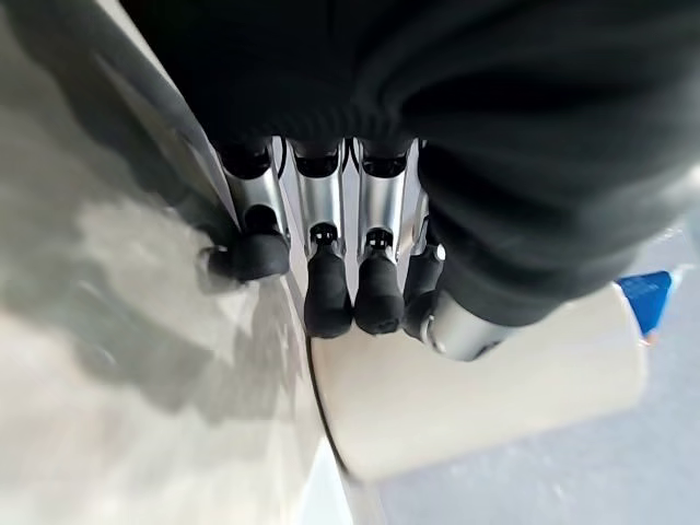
depth of point column 211, row 362 Answer: 8.2 cm.
How far would I have to move to get from point column 25, row 269 to point column 101, row 178 in a straight line? Answer: 2.6 cm.
Point column 536, row 168 vs point column 371, row 237: is the first one farther from the camera? (yes/no) Answer: No.
Under 3 cm from the camera, point column 170, row 298? (yes/no) Answer: No.
Where along the depth axis is point column 101, row 178, counting from the camera? Answer: 6.2 cm.
Between point column 170, row 298 and point column 536, row 168, what's the distance? Answer: 7.2 cm.
Of point column 276, row 217 and point column 25, row 269, which has the smaller depth? Answer: Point column 25, row 269.
